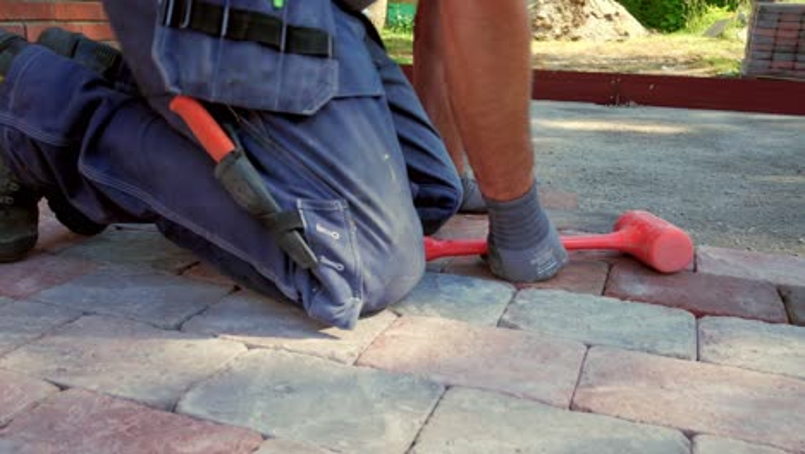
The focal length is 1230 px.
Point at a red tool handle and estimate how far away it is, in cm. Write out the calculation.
Pixel: (482, 245)
Edges: (425, 248), (620, 241)
Size in pixels = √((620 − 425)² + (248 − 241)²) = 195 px
Actual size ≈ 23.8 cm
Depth = focal length × actual size / size in pixels = 1230 × 23.8 / 195 = 150.1 cm
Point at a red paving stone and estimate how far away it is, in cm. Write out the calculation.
Pixel: (699, 293)
Edges: (609, 279), (785, 308)
Size in pixels = √((785 − 609)² + (308 − 279)²) = 178 px
Actual size ≈ 20.9 cm
Depth = focal length × actual size / size in pixels = 1230 × 20.9 / 178 = 144.4 cm
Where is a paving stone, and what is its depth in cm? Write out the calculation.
Pixel: (480, 358)
Edges: (374, 343), (578, 372)
Size in pixels = √((578 − 374)² + (372 − 343)²) = 206 px
Actual size ≈ 21.2 cm
Depth = focal length × actual size / size in pixels = 1230 × 21.2 / 206 = 126.6 cm
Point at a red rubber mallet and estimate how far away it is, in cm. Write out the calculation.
Pixel: (625, 238)
Edges: (425, 245), (690, 241)
Size in pixels = √((690 − 425)² + (245 − 241)²) = 265 px
Actual size ≈ 32.2 cm
Depth = focal length × actual size / size in pixels = 1230 × 32.2 / 265 = 149.5 cm
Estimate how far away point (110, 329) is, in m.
1.30
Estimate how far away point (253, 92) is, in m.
1.27
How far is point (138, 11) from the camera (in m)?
1.28
